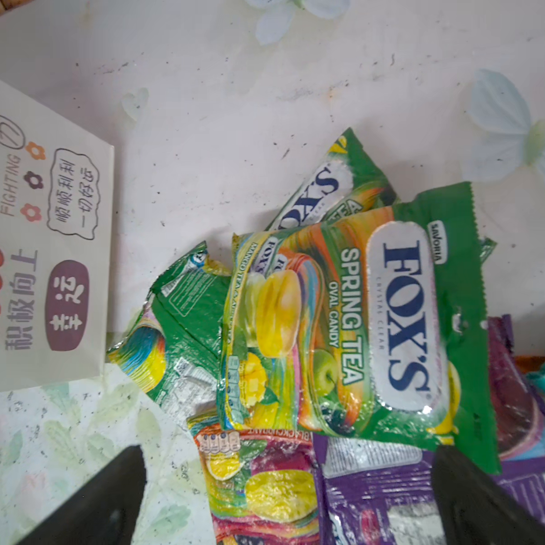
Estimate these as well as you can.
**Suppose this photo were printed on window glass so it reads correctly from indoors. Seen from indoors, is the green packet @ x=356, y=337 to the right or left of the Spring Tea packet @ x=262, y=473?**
right

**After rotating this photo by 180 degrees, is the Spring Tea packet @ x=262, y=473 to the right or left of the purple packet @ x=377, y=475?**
right

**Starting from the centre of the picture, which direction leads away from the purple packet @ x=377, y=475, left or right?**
left

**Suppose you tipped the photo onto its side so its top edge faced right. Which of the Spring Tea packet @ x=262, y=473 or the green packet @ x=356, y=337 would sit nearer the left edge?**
the Spring Tea packet

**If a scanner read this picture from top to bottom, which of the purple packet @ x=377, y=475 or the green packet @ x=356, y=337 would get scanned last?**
the purple packet

